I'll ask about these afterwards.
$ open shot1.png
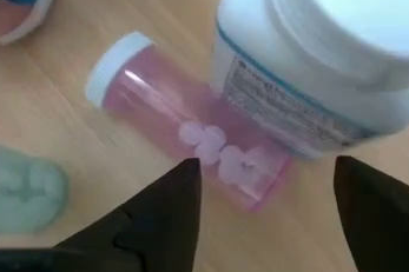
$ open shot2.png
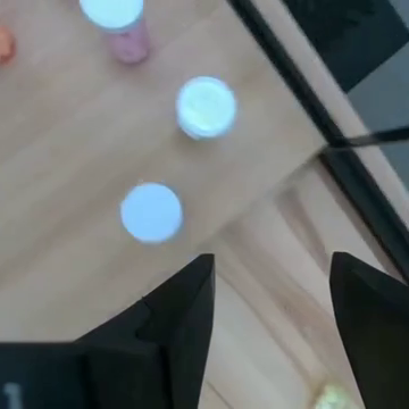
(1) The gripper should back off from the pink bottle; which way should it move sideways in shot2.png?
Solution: Right
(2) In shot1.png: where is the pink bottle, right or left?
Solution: Left
